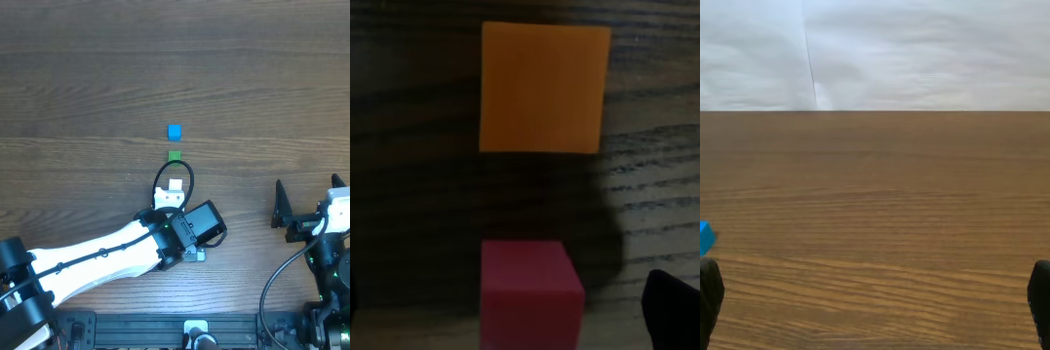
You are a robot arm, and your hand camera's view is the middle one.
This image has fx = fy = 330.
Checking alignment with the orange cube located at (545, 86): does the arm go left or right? I'm going with right.
